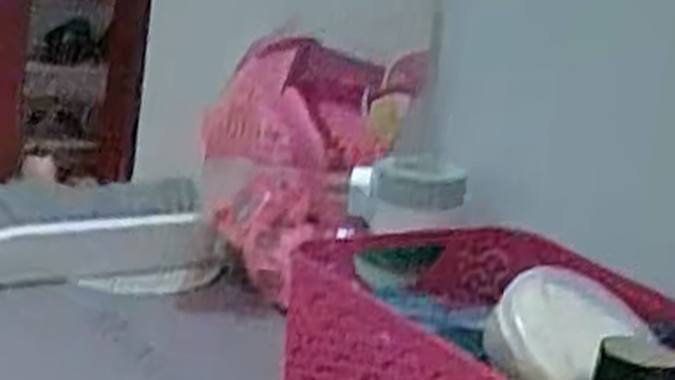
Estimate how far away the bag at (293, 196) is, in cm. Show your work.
Edges: (423, 51), (270, 301)
Actual span ≈ 20.1 cm
Span in pixels = √((423 − 270)² + (301 − 51)²) = 293 px
Focal length ≈ 1110 px
Depth = focal length × actual span / span in pixels = 1110 × 20.1 / 293 = 76.1 cm
